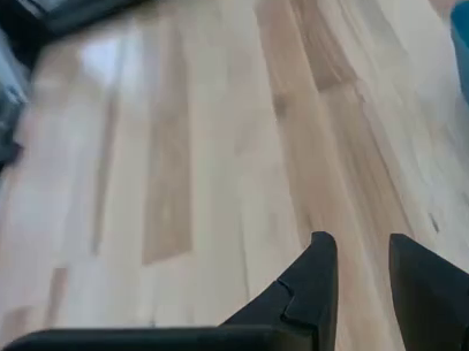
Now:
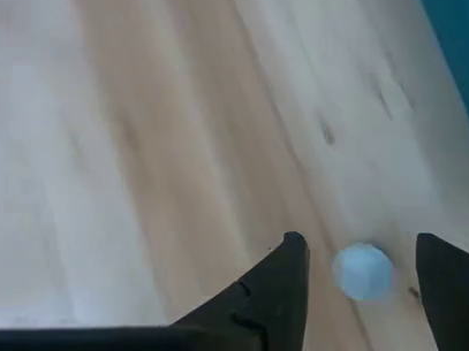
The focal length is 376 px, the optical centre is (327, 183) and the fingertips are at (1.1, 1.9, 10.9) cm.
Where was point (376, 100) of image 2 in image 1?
[466, 208]
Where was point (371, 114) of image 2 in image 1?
[464, 216]
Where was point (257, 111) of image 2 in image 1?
[390, 209]
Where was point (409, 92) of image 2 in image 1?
out of view
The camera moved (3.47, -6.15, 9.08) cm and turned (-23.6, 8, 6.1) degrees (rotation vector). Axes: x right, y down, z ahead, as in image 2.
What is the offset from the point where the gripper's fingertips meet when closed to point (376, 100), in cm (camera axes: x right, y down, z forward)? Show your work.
Match in image 1: (466, 208)
Lens distortion: small
With the camera's turn undone = (466, 208) rotated by (23.6, -8, -6.1) degrees = (409, 37)
Shift in y = 37 − 100 = -63 px
Pixels from centre = 37 − 183 = -146 px
Depth = (focal length × move down − pixels from centre × move ahead) ÷ shift = (376 × (-6.15) − (-146) × 9.08) ÷ (-63) = (-2312.4 − (-1325.68)) ÷ (-63) = -986.72 ÷ (-63) = 15.7 cm
Right of the camera = (x − centre x) × depth ÷ focal length = (376 − 327) × 15.7 ÷ 376 = 2.0 cm
Down from the camera = (y − centre y) × depth ÷ focal length = (100 − 183) × 15.7 ÷ 376 = -3.5 cm
Offset = (right, down, depth) − fingertips = (2.0, -3.5, 15.7) − (1.1, 1.9, 10.9) = (0.9, -5.4, 4.8) cm
Between the fingers? no
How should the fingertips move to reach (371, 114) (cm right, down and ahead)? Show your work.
Match in image 1: (464, 216)
Lens distortion: small
With the camera's turn undone = (464, 216) rotated by (23.6, -8, -6.1) degrees = (407, 46)
Shift in y = 46 − 114 = -68 px
Pixels from centre = 46 − 183 = -137 px
Depth = (focal length × move down − pixels from centre × move ahead) ÷ shift = (376 × (-6.15) − (-137) × 9.08) ÷ (-68) = (-2312.4 − (-1243.96)) ÷ (-68) = -1068.44 ÷ (-68) = 15.7 cm
Right of the camera = (x − centre x) × depth ÷ focal length = (371 − 327) × 15.7 ÷ 376 = 1.8 cm
Down from the camera = (y − centre y) × depth ÷ focal length = (114 − 183) × 15.7 ÷ 376 = -2.9 cm
Offset = (right, down, depth) − fingertips = (1.8, -2.9, 15.7) − (1.1, 1.9, 10.9) = (0.7, -4.8, 4.8) cm
Between the fingers? no
